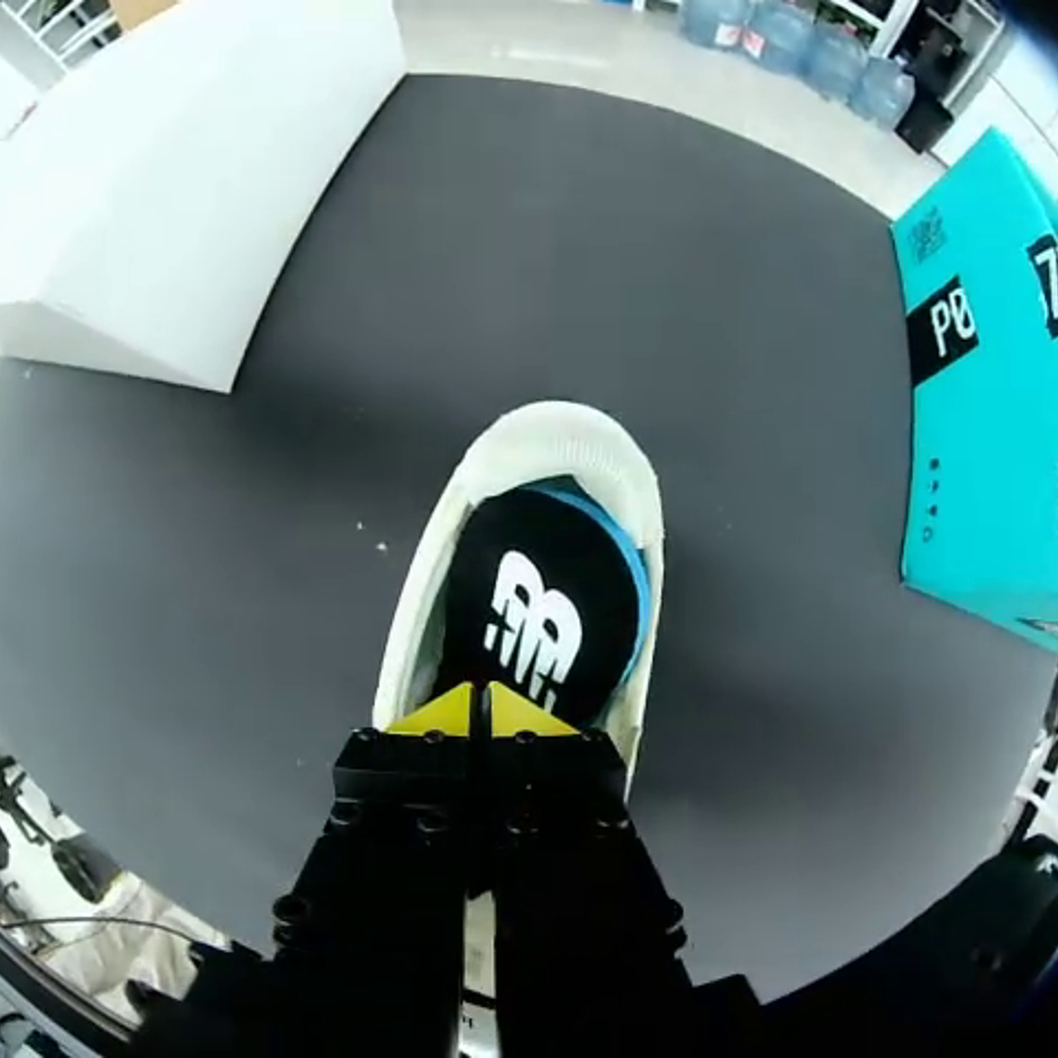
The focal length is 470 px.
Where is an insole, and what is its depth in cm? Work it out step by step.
Location: (547, 585)
Opposite edges: (449, 578), (644, 625)
Apparent size = sqrt((644 - 449)^2 + (625 - 578)^2) = 201 px
Physical size: about 5.4 cm
Depth = focal length * physical size / apparent size = 470 * 5.4 / 201 = 12.6 cm
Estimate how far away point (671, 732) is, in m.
0.202
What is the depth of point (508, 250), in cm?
22.6
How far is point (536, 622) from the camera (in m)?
0.117
